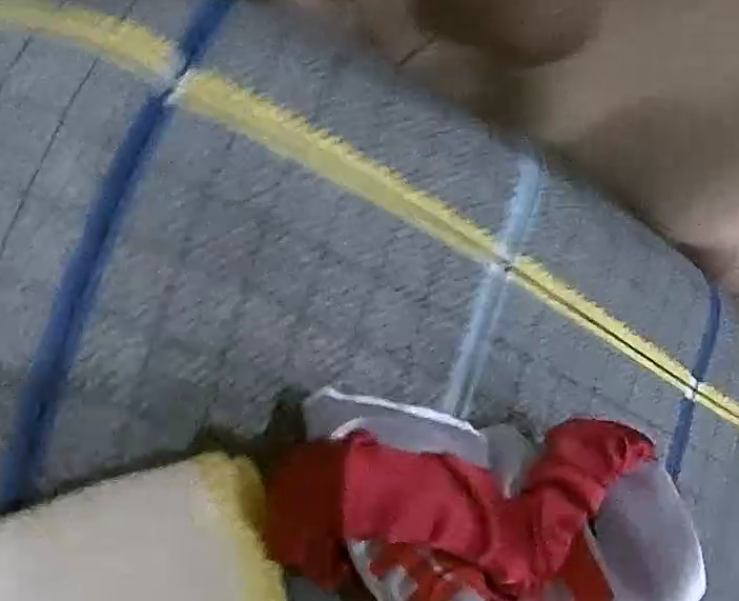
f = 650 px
i need the depth for the point at x=307, y=14
around 16.0 cm
Work out how far the point at x=563, y=192 is from the camera's viewpoint.
around 19.7 cm
How much more distant than the point at x=620, y=46 is the point at x=649, y=166?
around 3.9 cm
The point at x=307, y=14 from the point at x=340, y=14, distance?
around 0.9 cm
Quick one: depth of the point at x=489, y=125?
around 18.5 cm
Taking depth into account, what's the distance between the point at x=489, y=125 and the point at x=620, y=46?
around 4.7 cm
Tell me how far into the scene the point at x=616, y=92 sits, measured from the camera.
around 16.5 cm
